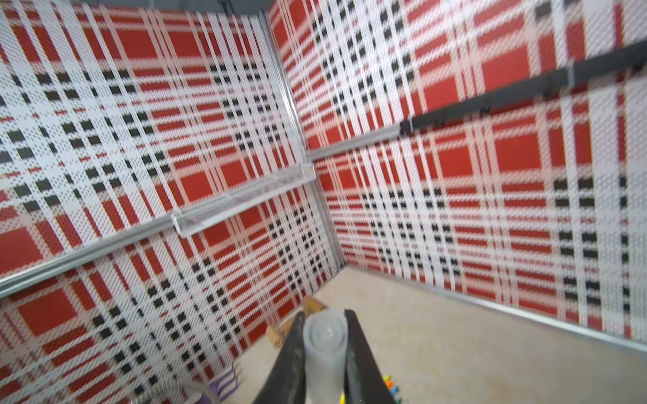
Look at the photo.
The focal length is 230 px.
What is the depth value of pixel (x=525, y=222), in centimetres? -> 47.8 cm
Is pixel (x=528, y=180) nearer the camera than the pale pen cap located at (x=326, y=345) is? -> no
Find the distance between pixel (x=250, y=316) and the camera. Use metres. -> 0.757 m
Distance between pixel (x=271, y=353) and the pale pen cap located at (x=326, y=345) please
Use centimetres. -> 68.1 cm
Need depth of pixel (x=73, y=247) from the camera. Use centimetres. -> 51.0 cm
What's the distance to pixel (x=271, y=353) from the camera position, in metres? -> 0.629 m
